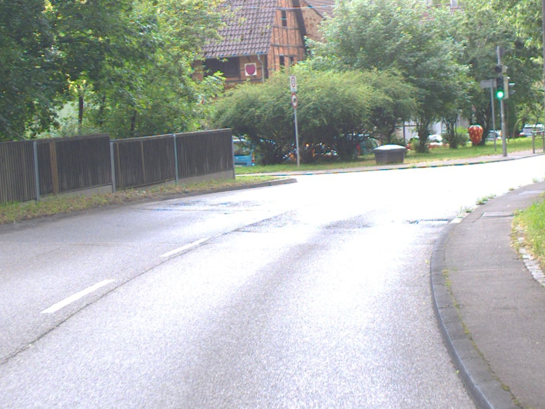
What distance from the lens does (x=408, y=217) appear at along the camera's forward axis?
89.1 feet

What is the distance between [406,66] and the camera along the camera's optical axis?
222 feet

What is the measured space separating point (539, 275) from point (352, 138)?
5017 cm

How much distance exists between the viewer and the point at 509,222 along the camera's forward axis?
24.0m

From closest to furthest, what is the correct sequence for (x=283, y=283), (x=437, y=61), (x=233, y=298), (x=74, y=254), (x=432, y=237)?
(x=233, y=298) < (x=283, y=283) < (x=74, y=254) < (x=432, y=237) < (x=437, y=61)

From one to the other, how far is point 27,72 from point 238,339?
1771cm

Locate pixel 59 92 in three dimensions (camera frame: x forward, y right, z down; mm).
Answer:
(30760, -4091, -2140)

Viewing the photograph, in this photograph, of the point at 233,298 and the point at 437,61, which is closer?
the point at 233,298

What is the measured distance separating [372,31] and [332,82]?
7.81m

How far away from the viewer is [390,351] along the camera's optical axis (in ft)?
38.5

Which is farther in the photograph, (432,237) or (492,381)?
(432,237)

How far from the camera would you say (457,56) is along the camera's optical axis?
6839cm

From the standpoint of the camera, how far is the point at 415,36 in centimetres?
6815

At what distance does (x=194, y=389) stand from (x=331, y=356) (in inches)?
69.3

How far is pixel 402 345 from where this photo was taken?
39.0 ft

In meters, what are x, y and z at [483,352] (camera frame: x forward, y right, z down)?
(10.97, 1.42, 0.99)

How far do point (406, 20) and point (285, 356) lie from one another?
193ft

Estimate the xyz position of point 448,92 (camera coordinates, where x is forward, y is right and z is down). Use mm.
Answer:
(68709, 7467, -4722)

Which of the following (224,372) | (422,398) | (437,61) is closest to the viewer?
(422,398)

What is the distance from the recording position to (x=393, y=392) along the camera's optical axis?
992 centimetres

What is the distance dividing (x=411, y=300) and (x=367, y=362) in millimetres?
4050

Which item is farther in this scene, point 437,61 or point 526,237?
point 437,61

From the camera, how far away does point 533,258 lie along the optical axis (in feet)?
58.6
